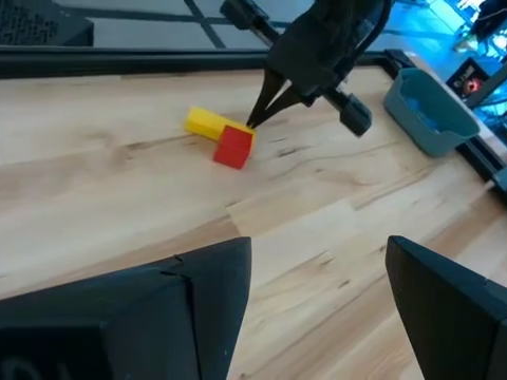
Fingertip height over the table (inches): 7.3
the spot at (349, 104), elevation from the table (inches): 4.0
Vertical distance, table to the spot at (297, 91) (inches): 3.3
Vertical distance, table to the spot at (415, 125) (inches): 0.9
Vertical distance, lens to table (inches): 10.7
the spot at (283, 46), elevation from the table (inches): 4.6
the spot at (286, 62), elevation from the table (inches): 4.2
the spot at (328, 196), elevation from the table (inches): 0.0
